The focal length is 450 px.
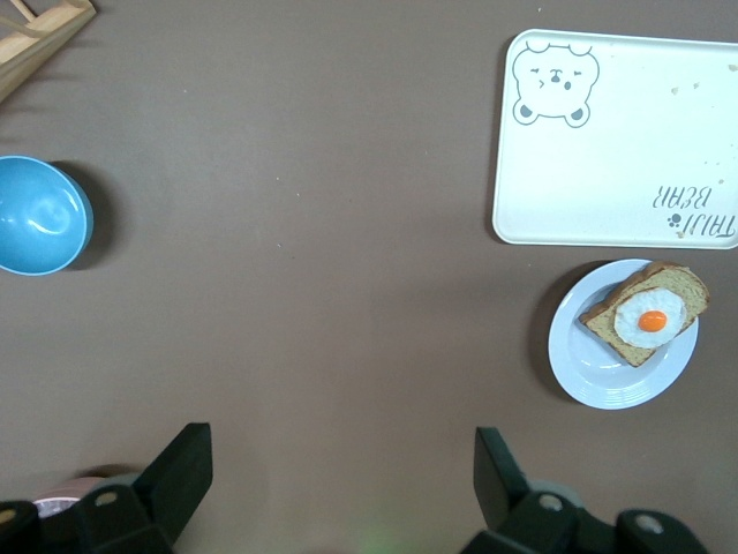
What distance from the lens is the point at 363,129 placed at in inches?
22.26

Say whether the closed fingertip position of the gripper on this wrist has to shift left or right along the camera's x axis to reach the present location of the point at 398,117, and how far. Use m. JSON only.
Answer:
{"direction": "right", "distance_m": 0.043}

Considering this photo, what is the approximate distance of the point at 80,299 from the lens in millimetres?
579

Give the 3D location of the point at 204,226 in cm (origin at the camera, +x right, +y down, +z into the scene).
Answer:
(-21.6, -7.1, 57.3)

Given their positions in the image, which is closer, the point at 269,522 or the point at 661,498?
the point at 269,522

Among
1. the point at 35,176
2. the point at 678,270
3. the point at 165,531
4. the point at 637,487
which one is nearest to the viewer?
the point at 165,531

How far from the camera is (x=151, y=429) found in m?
0.623

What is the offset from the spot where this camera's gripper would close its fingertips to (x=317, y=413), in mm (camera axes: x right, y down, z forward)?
(-68, 126, 474)

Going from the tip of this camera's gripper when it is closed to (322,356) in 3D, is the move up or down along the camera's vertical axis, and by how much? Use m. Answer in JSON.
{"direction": "down", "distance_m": 0.040}

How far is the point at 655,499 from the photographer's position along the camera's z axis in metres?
0.718

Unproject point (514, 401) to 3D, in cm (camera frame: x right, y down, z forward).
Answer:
(21.1, 17.6, 66.1)

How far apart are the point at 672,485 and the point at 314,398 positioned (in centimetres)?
59.6

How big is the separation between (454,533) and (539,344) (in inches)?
12.99

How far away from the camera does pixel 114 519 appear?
9.8 cm

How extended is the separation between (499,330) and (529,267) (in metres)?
0.099

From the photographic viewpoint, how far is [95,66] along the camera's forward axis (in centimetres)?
52.5

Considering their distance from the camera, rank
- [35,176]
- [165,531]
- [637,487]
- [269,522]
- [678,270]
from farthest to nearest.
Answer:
[637,487] > [269,522] > [678,270] > [35,176] > [165,531]

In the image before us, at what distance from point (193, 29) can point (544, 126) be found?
452 millimetres

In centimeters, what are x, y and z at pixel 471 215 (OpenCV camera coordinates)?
(13.2, -8.9, 59.9)

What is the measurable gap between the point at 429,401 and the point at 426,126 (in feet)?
1.247

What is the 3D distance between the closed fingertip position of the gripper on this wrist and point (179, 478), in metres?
0.059

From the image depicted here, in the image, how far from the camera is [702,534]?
74.0 centimetres

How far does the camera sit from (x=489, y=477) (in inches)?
5.08

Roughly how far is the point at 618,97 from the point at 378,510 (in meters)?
0.676

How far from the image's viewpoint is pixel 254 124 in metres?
0.553

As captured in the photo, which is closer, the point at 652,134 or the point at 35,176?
the point at 35,176
